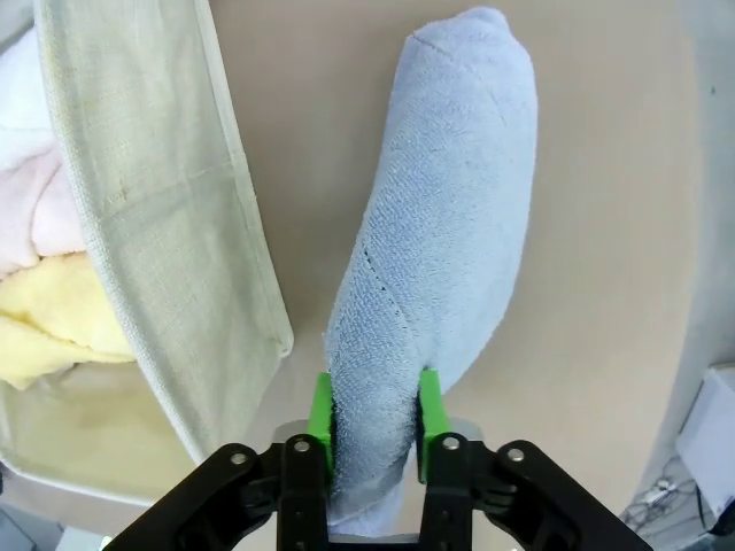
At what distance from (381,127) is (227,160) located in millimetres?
91

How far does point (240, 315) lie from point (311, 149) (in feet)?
0.35

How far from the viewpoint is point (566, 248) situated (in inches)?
10.13

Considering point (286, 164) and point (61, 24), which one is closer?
point (61, 24)

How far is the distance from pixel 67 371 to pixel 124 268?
25.5 cm

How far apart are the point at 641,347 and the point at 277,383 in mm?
298

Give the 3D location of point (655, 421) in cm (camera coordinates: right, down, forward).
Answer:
(28.1, 13.5, 32.3)

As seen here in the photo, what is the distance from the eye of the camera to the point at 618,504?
1.251 ft

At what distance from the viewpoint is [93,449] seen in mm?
217

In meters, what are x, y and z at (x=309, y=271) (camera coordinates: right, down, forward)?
(-0.039, -0.009, 0.273)

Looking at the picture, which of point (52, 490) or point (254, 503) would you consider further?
point (52, 490)

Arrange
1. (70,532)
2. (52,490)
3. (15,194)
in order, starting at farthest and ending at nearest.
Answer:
(70,532) → (52,490) → (15,194)

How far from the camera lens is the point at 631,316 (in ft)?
0.91

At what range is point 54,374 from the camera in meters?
0.28

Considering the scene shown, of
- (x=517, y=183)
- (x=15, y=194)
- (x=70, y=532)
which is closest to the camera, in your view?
(x=517, y=183)

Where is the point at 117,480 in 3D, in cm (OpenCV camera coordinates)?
(-14.8, 11.6, 19.5)

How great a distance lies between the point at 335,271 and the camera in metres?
0.27

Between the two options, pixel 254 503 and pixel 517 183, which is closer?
pixel 254 503

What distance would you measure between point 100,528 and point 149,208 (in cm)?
61.8

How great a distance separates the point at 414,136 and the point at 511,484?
11.9 centimetres

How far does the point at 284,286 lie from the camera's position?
278mm

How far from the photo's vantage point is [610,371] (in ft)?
0.98

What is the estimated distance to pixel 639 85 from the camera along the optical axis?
0.682 ft
